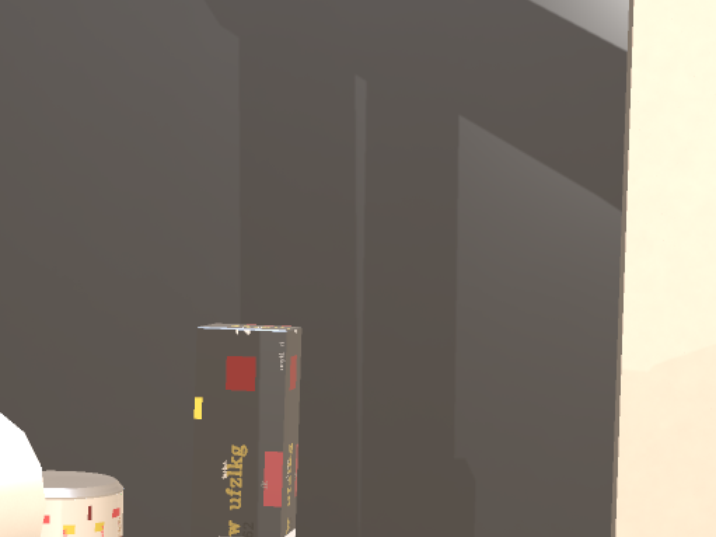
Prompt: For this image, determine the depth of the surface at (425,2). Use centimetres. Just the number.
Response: 123

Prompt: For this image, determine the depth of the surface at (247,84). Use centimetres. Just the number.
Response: 127

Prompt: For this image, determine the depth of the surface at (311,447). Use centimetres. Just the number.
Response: 126

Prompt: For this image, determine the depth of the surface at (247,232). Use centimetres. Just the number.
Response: 128

